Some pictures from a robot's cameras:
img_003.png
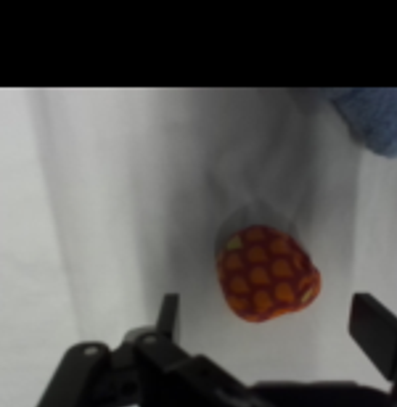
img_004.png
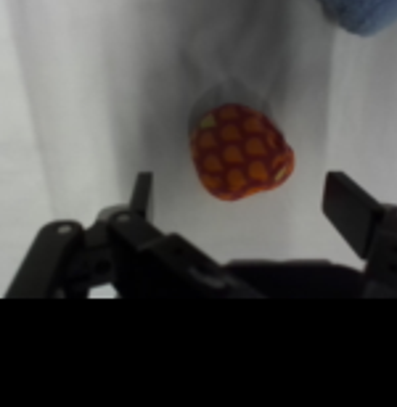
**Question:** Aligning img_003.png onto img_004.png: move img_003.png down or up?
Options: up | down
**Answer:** up

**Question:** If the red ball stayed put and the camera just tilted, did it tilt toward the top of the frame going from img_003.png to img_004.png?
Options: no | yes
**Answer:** no

